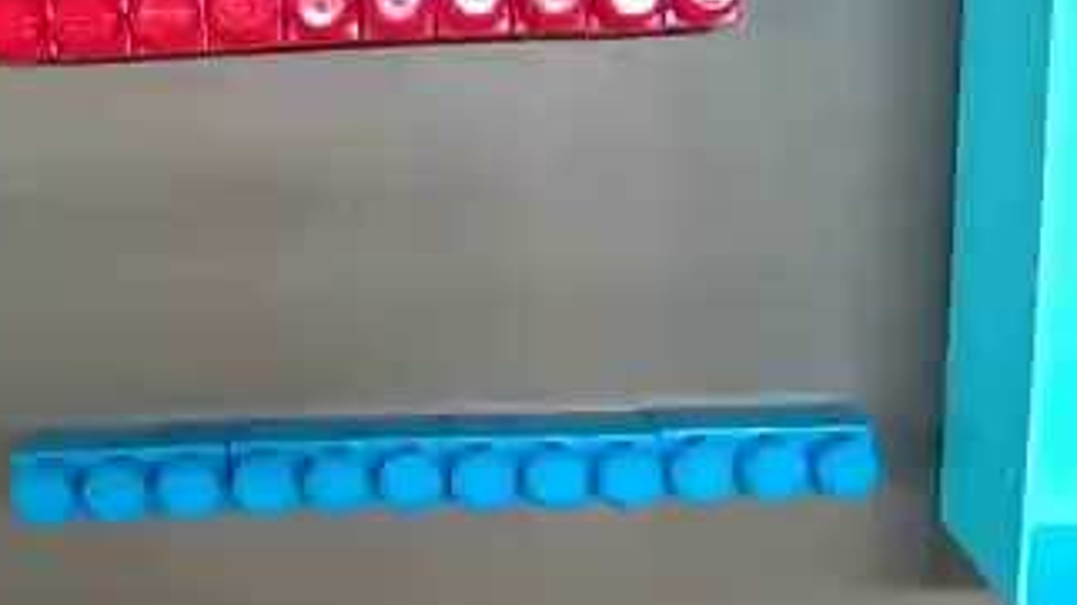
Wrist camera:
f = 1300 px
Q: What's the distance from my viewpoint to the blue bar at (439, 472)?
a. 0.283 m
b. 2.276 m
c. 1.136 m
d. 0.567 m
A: d
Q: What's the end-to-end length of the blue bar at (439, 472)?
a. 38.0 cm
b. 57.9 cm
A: a
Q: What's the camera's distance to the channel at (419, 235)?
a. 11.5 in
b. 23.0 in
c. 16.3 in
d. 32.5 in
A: b
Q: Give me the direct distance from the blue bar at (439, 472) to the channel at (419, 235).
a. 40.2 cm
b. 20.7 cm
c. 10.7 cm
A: c
